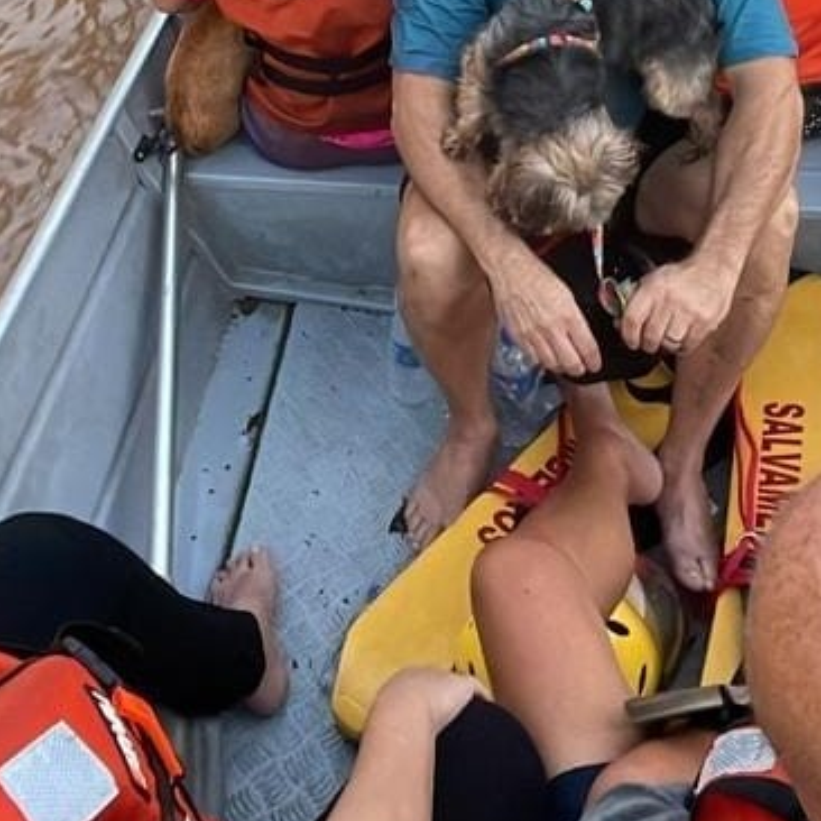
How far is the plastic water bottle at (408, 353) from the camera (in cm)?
274.6
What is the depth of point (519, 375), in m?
2.598
